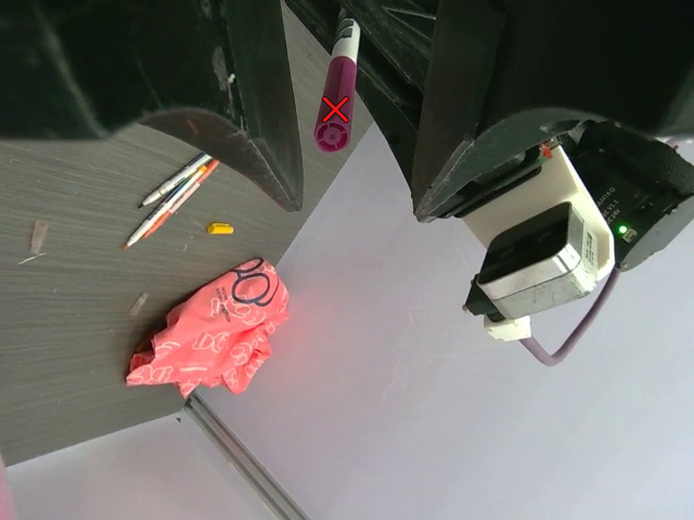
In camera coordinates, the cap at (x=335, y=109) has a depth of 5.5 inches.
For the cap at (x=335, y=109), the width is 0.4 inches.
